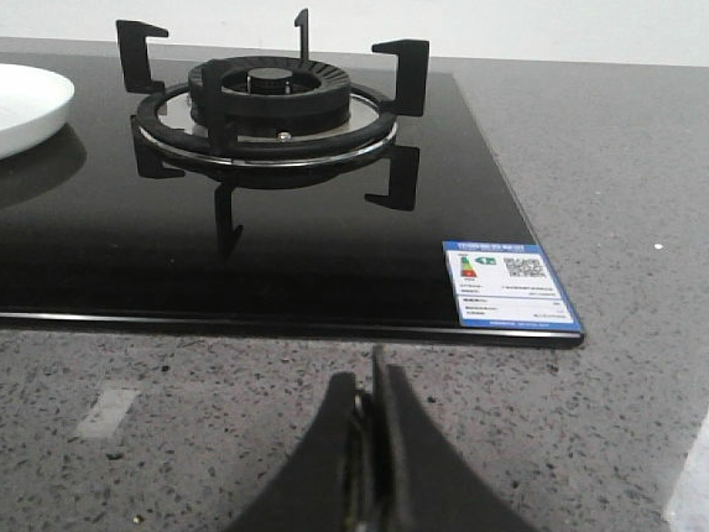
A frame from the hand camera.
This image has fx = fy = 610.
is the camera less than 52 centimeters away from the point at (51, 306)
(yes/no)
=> Yes.
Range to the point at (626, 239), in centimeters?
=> Roughly 31.5 centimeters from the viewpoint.
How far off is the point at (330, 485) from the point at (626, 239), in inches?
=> That's roughly 11.1 inches.
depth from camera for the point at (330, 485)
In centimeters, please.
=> That's 7.6 centimeters.
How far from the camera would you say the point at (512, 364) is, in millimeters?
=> Estimated at 226 millimeters.
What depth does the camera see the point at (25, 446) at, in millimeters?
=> Depth: 185 millimeters.
